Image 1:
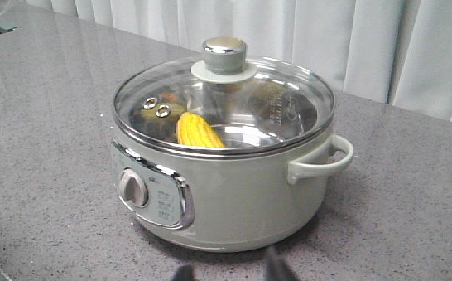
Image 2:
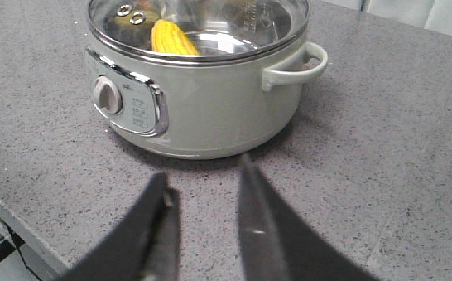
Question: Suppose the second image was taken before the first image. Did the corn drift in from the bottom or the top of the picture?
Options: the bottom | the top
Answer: the top

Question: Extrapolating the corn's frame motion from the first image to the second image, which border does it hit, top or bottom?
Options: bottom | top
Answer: top

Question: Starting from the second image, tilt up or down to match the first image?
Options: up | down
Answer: up

